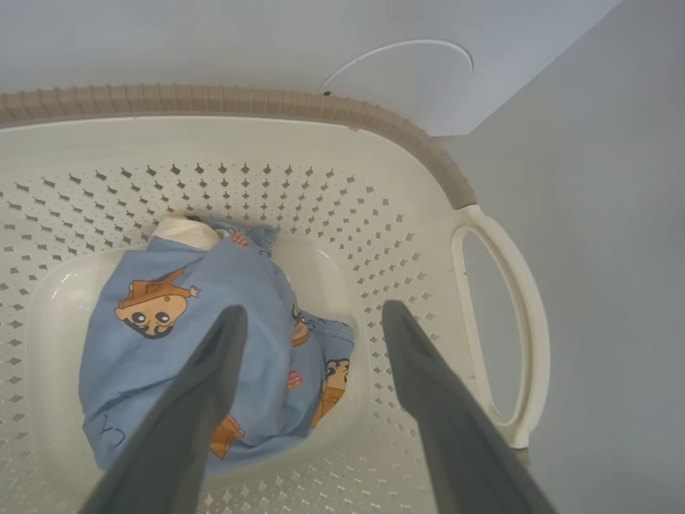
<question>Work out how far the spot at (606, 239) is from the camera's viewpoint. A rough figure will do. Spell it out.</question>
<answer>Thirty-five centimetres.</answer>
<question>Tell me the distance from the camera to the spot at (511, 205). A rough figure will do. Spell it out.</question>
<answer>Thirty-four centimetres.</answer>
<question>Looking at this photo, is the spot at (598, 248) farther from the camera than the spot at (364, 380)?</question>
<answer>Yes.</answer>
